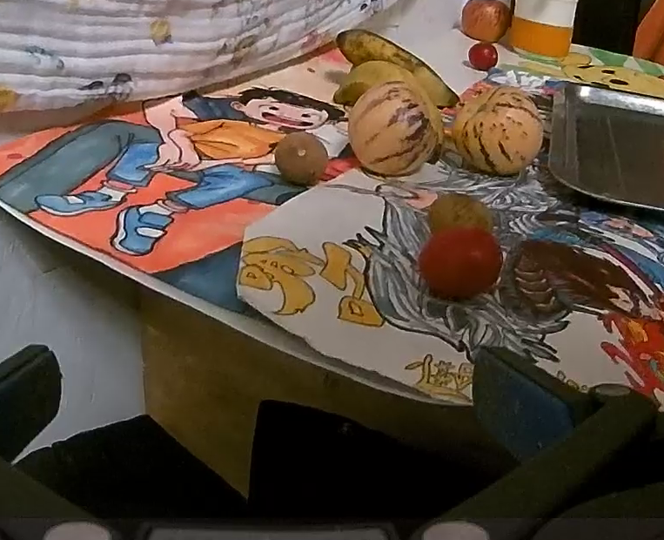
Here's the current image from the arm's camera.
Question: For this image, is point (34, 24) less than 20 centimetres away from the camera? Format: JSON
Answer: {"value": false}

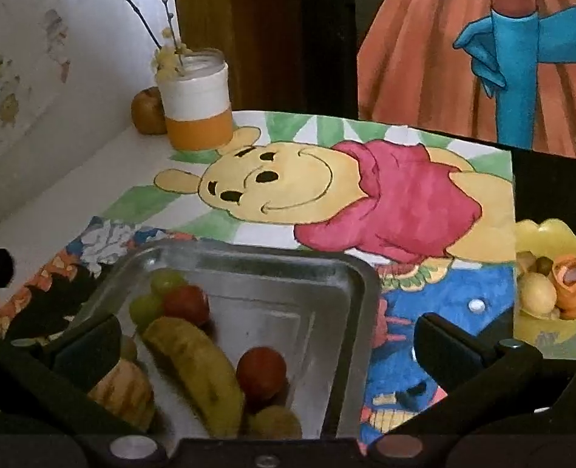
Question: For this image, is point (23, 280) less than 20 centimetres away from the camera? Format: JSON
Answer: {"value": false}

